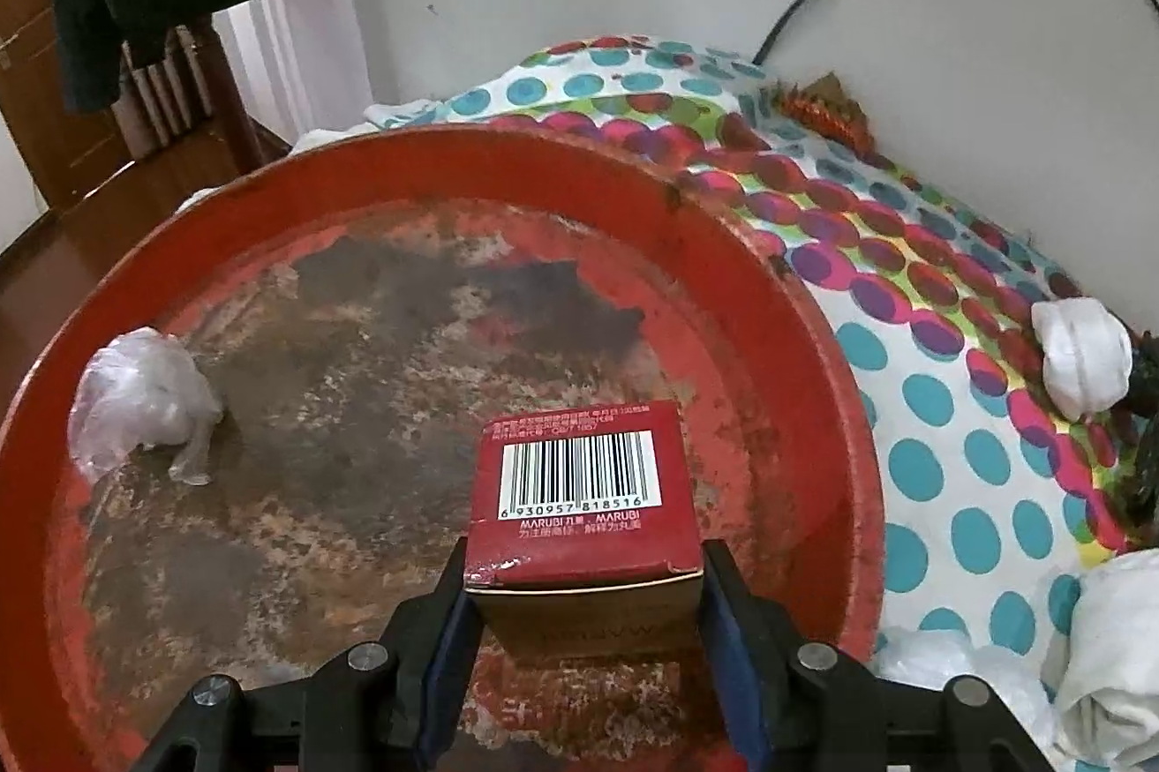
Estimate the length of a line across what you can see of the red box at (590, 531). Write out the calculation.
True size ~ 4.3 cm
Edges: (469, 541), (697, 523)
Size in the image = sqrt((697 - 469)**2 + (541 - 523)**2) = 229 px
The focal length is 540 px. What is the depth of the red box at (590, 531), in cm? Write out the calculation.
Distance from the camera = focal length * true size / size in the image = 540 * 4.3 / 229 = 10.1 cm
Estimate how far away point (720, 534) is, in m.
0.154
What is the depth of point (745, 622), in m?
0.085
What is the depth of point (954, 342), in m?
0.199
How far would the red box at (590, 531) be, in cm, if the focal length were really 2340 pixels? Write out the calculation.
Distance from the camera = focal length * true size / size in the image = 2340 * 4.3 / 229 = 43.9 cm
